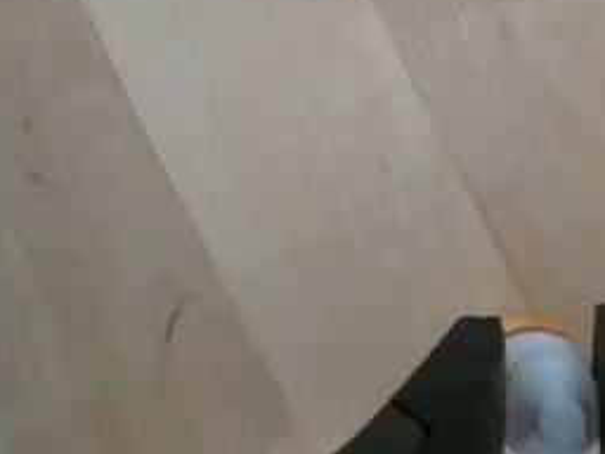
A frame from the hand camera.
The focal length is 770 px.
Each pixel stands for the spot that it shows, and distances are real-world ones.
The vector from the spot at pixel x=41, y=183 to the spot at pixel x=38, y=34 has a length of 1 in.
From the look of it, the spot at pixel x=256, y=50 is 5 in from the camera.
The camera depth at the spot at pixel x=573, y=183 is 5 in.
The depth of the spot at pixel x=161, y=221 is 6 in.
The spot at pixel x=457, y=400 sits 3 in from the camera.
